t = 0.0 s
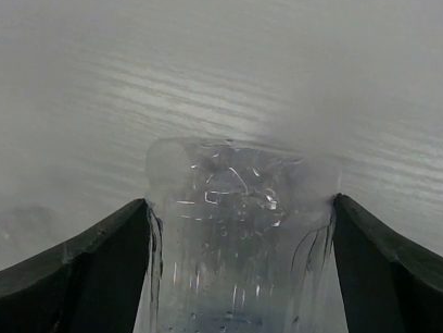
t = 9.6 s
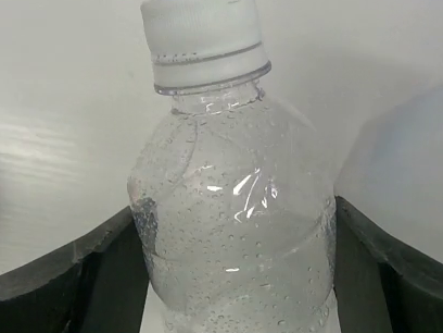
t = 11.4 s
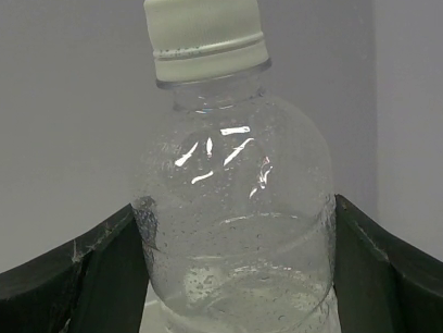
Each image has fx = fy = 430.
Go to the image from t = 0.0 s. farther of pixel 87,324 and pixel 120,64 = pixel 120,64
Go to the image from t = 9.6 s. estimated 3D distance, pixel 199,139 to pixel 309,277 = 6 centimeters
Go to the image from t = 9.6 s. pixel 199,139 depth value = 12 centimeters
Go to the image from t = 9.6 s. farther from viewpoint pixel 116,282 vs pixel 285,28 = pixel 285,28
